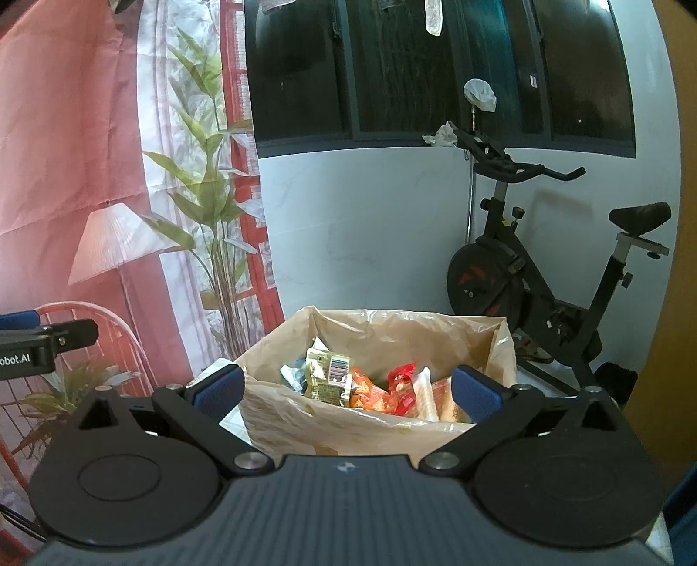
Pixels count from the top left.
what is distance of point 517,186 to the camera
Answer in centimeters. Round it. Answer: Roughly 136 centimeters.
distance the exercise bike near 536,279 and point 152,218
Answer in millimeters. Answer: Roughly 1279 millimeters.
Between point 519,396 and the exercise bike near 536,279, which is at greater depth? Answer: The exercise bike near 536,279.
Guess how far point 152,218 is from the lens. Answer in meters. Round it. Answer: Roughly 0.58 meters.
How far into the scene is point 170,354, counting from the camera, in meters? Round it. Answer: Roughly 0.65 meters.
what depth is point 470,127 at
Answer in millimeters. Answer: Roughly 1549 millimeters.
